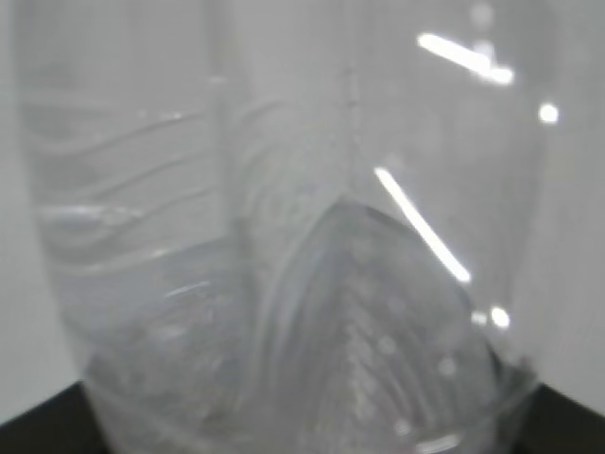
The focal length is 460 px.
Depth reading at the spot at x=11, y=392? 31.8 centimeters.
Tell me the distance from the viewpoint to the spot at x=6, y=274. Somewhere near 31.3 centimeters.
What distance separates the spot at x=6, y=274 from the spot at x=19, y=407? That's roughly 9.3 centimeters.
how far away is the spot at x=19, y=407 from the camera in this shot Approximately 32.2 centimeters.
